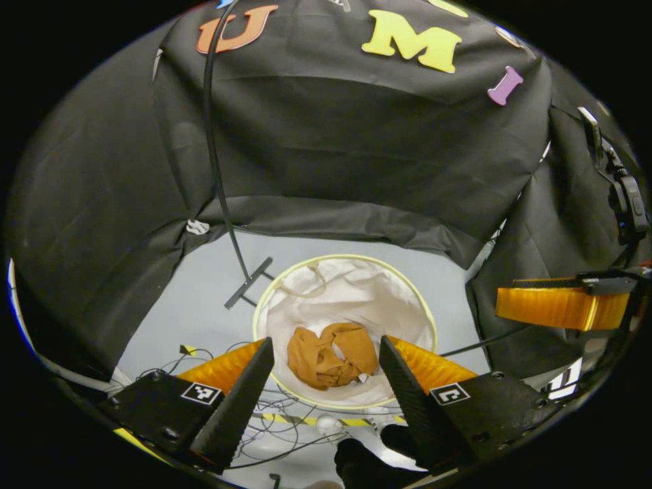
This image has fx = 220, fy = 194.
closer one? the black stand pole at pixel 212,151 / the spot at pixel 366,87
the black stand pole at pixel 212,151
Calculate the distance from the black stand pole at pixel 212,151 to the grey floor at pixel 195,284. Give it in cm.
77.7 centimeters
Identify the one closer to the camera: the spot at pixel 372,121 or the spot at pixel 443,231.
the spot at pixel 372,121
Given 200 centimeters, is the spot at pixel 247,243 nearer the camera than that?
yep
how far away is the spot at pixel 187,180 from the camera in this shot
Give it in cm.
79.9 centimeters
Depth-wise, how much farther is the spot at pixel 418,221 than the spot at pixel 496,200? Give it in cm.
29.2 centimeters
